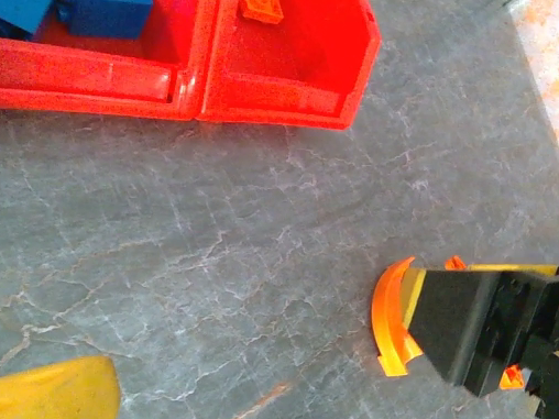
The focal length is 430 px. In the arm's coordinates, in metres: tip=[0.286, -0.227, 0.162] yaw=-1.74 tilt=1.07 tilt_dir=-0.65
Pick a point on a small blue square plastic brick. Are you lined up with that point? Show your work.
Small blue square plastic brick: pixel (105, 0)
Spot straight below the gripper: (122, 399)
Offset right in the image ≈ -0.055 m
Offset up in the image ≈ 0.189 m
Image right, in the arm's axes = (cos(yaw), sin(yaw)) = (cos(-1.74), sin(-1.74)) = (-0.168, -0.986)
Image up, in the arm's axes = (-sin(yaw), cos(yaw)) = (0.986, -0.168)
Move = offset right * image right + offset up * image up = -0.055 * (-0.168, -0.986) + 0.189 * (0.986, -0.168) = (0.196, 0.022) m
New position = tip + move = (0.286, -0.227) + (0.196, 0.022) = (0.482, -0.205) m
Distance to move = sqrt(0.196^2 + 0.022^2) = 0.197 m
Lined up (within 0.02 m)? 0.197 >= 0.02, so no
